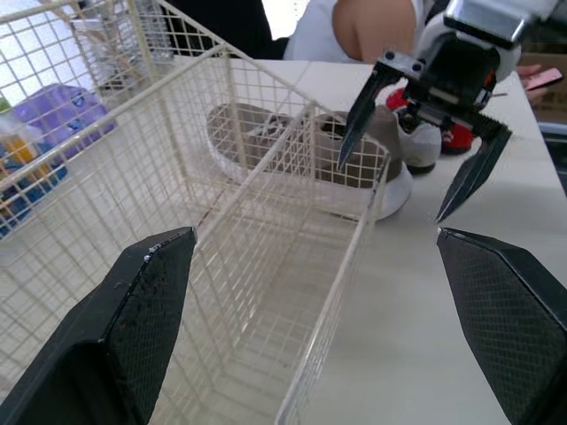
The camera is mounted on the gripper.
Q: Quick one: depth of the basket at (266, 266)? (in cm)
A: 33.8
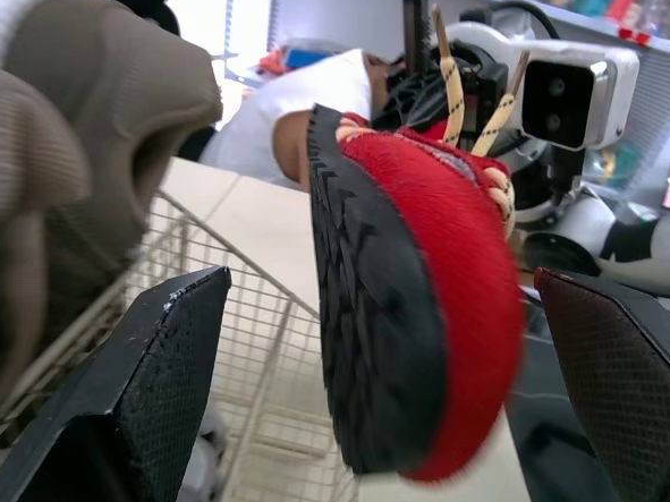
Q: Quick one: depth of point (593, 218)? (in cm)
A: 32.9
